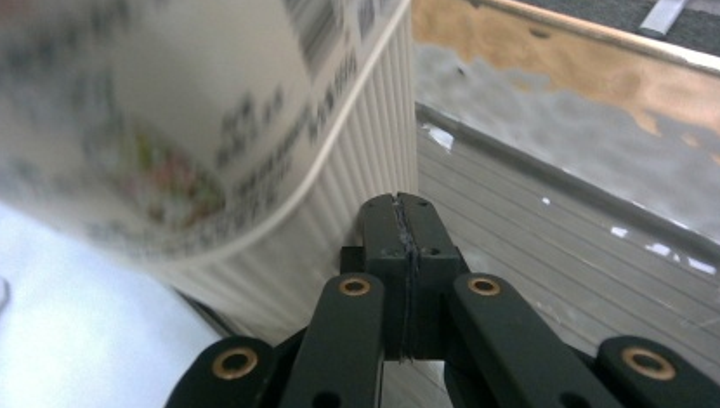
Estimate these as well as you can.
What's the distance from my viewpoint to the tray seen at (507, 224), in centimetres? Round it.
about 18 centimetres
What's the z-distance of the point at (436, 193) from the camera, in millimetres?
about 193 millimetres
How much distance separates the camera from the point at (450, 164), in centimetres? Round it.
about 20 centimetres
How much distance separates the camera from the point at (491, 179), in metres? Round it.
about 0.19 metres
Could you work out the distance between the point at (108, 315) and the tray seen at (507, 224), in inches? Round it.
about 8 inches
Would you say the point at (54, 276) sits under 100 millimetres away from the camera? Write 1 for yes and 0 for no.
0
